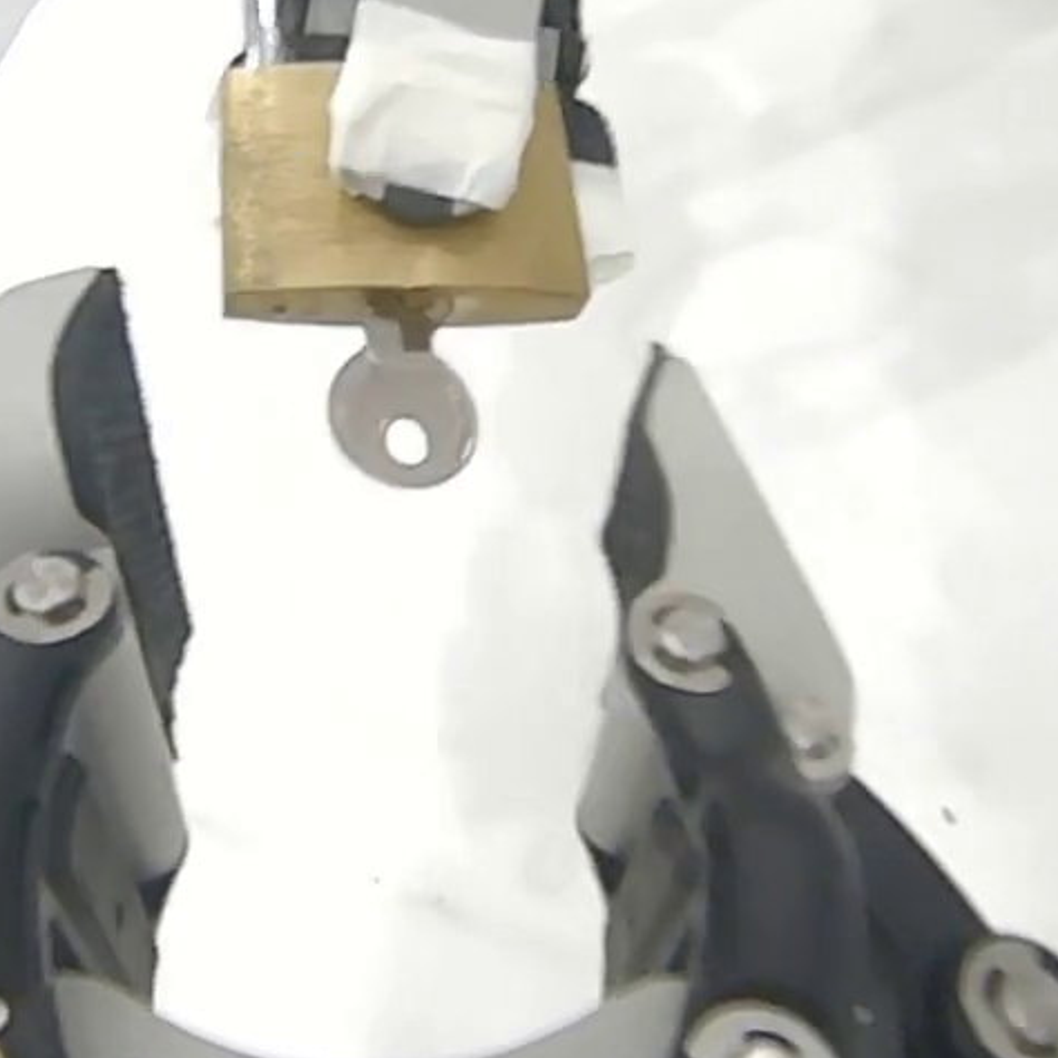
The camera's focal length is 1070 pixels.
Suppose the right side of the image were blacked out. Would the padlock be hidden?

no

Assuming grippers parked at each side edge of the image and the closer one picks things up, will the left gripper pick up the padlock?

yes

